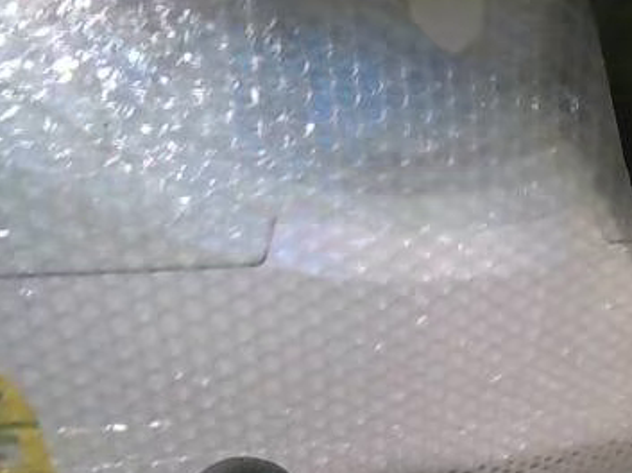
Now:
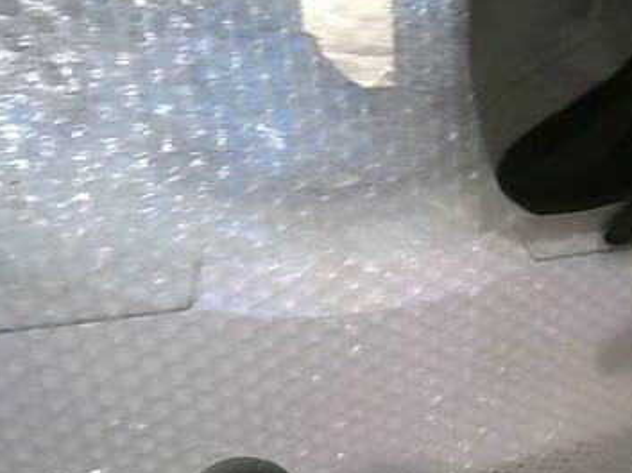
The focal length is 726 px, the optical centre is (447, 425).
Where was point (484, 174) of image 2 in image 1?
[563, 149]
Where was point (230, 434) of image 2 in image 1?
[290, 396]
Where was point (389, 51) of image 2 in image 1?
[477, 16]
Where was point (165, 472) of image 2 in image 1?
[224, 429]
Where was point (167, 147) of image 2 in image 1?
[254, 101]
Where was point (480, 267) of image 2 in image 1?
[552, 246]
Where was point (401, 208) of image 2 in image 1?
[479, 179]
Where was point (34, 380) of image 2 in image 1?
[107, 326]
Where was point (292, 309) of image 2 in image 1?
[363, 273]
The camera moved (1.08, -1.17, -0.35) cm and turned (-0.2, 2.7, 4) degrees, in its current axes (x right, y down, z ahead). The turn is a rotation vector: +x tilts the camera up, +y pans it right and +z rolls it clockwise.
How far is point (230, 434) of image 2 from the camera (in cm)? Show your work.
In image 1: (290, 396)
Lens distortion: small
Corrected for the turn = (290, 396) rotated by (0.2, -2.7, -4) degrees = (252, 405)
Disparity in y = 405 - 434 = -29 px
Pixels from centre = 405 - 425 = -20 px
Depth = (focal length * move down - pixels from centre * move ahead) / disparity = (726 * (-1.17) - (-20) * (-0.35)) / (-29) = (-849.42 - 7) / (-29) = -856.42 / (-29) = 29.5 cm
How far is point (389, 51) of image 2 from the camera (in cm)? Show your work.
In image 1: (477, 16)
Lens distortion: small
Corrected for the turn = (477, 16) rotated by (0.2, -2.7, -4) degrees = (414, 13)
Disparity in y = 13 - 51 = -38 px
Pixels from centre = 13 - 425 = -412 px
Depth = (focal length * move down - pixels from centre * move ahead) / disparity = (726 * (-1.17) - (-412) * (-0.35)) / (-38) = (-849.42 - 144.2) / (-38) = -993.62 / (-38) = 26.1 cm
